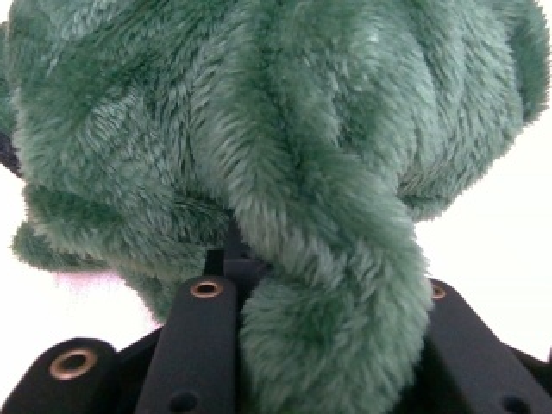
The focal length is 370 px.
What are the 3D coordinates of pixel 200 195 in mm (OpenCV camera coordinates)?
(-18, -3, 90)

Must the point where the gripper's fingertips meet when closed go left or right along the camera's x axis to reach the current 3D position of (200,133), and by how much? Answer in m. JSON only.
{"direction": "left", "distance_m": 0.023}

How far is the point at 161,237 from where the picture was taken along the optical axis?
3.69 inches

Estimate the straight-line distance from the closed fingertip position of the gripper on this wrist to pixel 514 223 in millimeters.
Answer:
91

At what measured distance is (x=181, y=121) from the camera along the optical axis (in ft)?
0.278

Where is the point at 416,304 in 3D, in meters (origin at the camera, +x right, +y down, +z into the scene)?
(0.025, 0.017, 0.067)

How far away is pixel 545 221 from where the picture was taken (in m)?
0.146

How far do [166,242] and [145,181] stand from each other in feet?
0.054

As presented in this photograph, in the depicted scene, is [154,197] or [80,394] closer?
[80,394]

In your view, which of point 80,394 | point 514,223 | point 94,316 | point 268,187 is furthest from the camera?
point 514,223

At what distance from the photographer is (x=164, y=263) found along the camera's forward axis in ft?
0.314

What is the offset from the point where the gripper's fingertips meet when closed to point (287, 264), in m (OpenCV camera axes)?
(-0.004, 0.005, -0.039)

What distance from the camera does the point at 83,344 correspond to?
0.205 ft

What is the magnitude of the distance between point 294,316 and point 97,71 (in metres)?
0.069

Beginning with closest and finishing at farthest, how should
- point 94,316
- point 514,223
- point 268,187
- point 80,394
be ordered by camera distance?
point 80,394 < point 268,187 < point 94,316 < point 514,223

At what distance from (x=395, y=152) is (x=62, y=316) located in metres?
0.125

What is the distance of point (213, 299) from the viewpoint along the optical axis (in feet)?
0.243

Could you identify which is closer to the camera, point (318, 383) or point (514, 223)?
point (318, 383)

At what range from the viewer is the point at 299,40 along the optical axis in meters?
0.078

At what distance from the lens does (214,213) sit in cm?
9.2

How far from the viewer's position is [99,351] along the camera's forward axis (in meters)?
0.061

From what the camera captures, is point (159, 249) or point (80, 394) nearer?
point (80, 394)

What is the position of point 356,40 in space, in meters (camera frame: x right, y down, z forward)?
(0.016, -0.034, 0.077)

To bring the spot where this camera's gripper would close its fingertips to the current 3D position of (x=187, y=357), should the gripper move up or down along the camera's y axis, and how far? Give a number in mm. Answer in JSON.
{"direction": "down", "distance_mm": 17}
